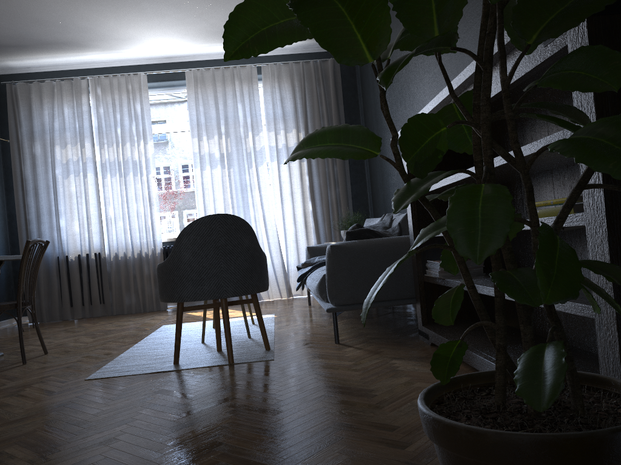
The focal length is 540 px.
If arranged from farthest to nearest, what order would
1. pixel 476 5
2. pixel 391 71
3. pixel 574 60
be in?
pixel 476 5, pixel 574 60, pixel 391 71

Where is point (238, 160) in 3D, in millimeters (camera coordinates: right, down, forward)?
(-851, -945, 6314)

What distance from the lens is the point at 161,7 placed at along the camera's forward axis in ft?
16.9

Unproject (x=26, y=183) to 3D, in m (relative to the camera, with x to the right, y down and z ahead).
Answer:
(-3.27, -0.66, 6.21)

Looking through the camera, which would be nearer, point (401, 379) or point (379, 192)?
point (401, 379)

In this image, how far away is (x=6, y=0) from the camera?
15.5 feet

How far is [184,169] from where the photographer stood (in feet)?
21.9

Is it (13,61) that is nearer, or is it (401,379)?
(401,379)

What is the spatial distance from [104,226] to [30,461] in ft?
15.8

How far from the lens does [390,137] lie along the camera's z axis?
5.15 m

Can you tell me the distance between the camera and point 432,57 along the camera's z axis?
12.1 ft

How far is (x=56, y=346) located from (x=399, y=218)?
9.22 ft

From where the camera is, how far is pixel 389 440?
5.21 ft

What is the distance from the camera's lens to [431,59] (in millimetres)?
3725

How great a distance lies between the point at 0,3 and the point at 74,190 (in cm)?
211

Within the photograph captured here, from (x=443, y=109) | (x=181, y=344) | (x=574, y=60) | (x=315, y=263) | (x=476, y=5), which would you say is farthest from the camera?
(x=315, y=263)

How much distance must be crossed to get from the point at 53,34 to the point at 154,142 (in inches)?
63.6

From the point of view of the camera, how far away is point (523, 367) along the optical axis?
2.70 feet

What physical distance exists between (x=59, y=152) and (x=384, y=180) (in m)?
3.75

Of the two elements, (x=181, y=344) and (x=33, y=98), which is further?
(x=33, y=98)

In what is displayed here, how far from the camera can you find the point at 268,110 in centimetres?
636

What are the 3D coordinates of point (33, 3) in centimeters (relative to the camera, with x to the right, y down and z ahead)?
(-249, -214, 483)

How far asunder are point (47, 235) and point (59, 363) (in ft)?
10.7
